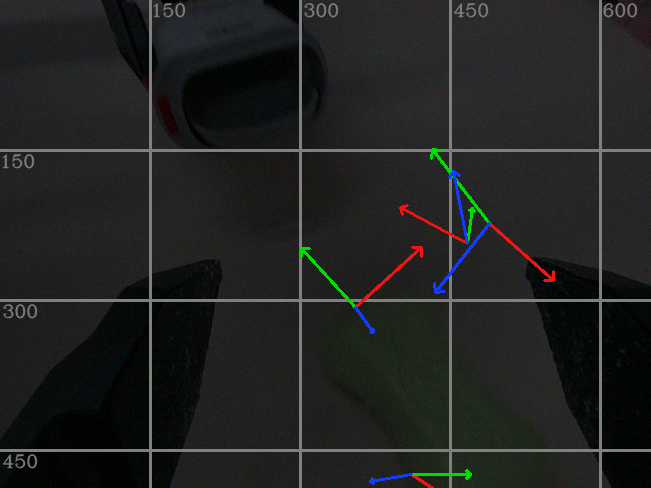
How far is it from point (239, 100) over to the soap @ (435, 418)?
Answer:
15.2cm
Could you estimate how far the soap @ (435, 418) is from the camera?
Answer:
14.2cm
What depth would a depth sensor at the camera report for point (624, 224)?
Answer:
21.1cm
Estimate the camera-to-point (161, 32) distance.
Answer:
20.3cm
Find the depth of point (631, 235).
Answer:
20.6cm
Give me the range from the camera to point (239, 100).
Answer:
20.4cm
